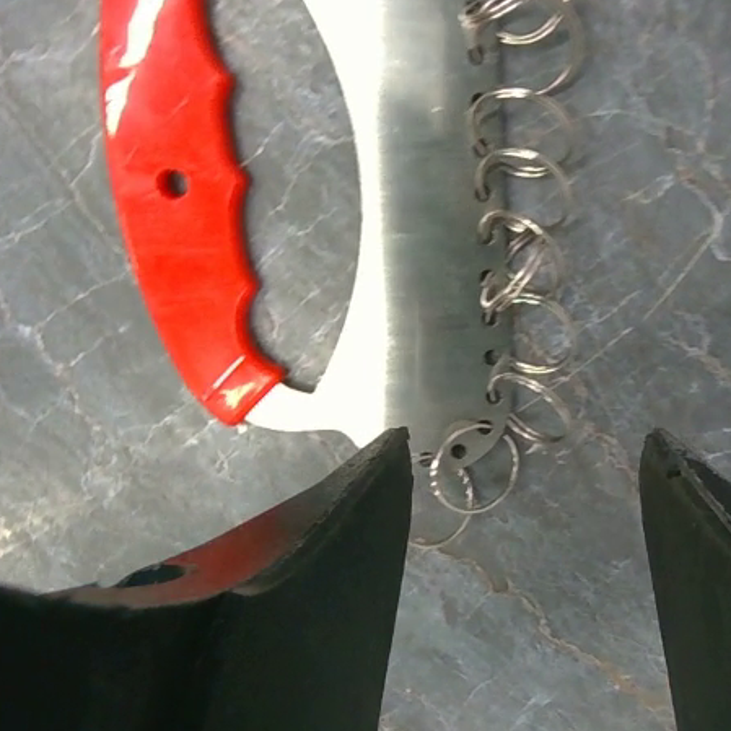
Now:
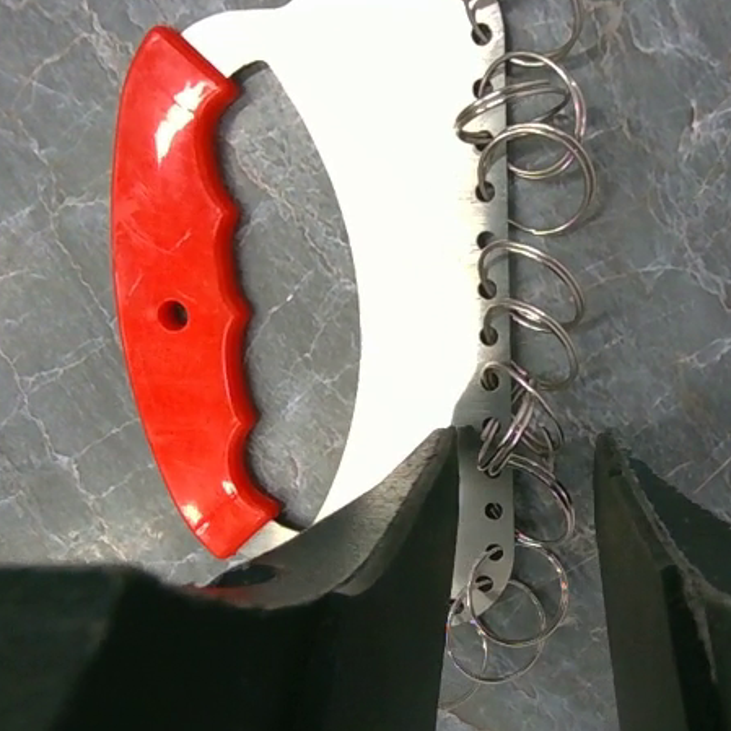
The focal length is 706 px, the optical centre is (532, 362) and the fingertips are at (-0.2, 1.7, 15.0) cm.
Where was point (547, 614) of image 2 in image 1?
[519, 445]
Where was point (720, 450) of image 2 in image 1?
[664, 278]
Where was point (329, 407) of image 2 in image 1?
[303, 259]
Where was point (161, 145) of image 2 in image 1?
[151, 9]
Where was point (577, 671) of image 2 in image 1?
[545, 494]
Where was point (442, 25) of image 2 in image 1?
out of view
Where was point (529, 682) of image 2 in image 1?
[503, 509]
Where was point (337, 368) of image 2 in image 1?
[311, 219]
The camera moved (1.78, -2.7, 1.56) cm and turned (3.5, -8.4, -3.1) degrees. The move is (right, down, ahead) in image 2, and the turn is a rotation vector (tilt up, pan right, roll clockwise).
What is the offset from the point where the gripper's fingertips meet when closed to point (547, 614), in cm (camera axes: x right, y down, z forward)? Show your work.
Same point in image 1: (519, 445)
Lens distortion: small
Without the rotation = (519, 445) rotated by (-3.5, 8.4, 3.1) degrees = (618, 492)
Shift in y = 492 - 614 = -122 px
Pixels from centre = 492 - 362 = 130 px
Depth = (focal length · move down - pixels from centre · move ahead) / shift = (706 · (-2.7) - 130 · 1.56) / (-122) = (-1906.2 - 202.8) / (-122) = -2109 / (-122) = 17.3 cm
Right of the camera = (x - centre x) · depth / focal length = (547 - 532) · 17.3 / 706 = 0.4 cm
Down from the camera = (y - centre y) · depth / focal length = (614 - 362) · 17.3 / 706 = 6.2 cm
Offset = (right, down, depth) - fingertips = (0.4, 6.2, 17.3) - (-0.2, 1.7, 15.0) = (0.6, 4.5, 2.3) cm
Between the fingers? no
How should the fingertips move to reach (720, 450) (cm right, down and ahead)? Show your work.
Same point in image 1: (664, 278)
Lens distortion: small
Without the rotation = (664, 278) rotated by (-3.5, 8.4, 3.1) degrees = (777, 329)
Shift in y = 329 - 450 = -121 px
Pixels from centre = 329 - 362 = -33 px
Depth = (focal length · move down - pixels from centre · move ahead) / shift = (706 · (-2.7) - (-33) · 1.56) / (-121) = (-1906.2 - (-51.48)) / (-121) = -1854.72 / (-121) = 15.3 cm
Right of the camera = (x - centre x) · depth / focal length = (720 - 532) · 15.3 / 706 = 4.1 cm
Down from the camera = (y - centre y) · depth / focal length = (450 - 362) · 15.3 / 706 = 1.9 cm
Offset = (right, down, depth) - fingertips = (4.1, 1.9, 15.3) - (-0.2, 1.7, 15.0) = (4.3, 0.2, 0.3) cm
Between the fingers? maybe
